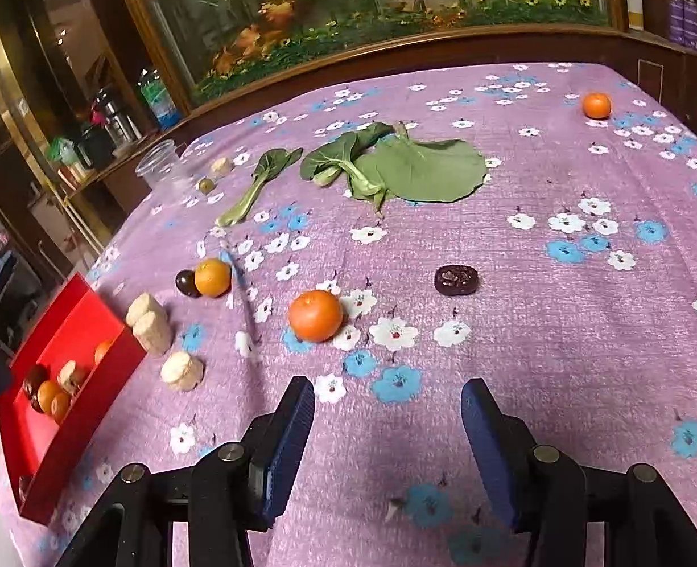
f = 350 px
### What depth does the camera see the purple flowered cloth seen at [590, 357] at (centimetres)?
15.0 cm

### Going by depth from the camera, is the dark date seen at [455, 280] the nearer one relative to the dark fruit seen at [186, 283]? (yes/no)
yes

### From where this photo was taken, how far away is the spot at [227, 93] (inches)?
49.8 in

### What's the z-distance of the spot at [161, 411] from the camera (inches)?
8.9 in

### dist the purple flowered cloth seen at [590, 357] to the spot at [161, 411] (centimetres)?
28.7 cm

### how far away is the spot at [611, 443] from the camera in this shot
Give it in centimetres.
11.8 cm

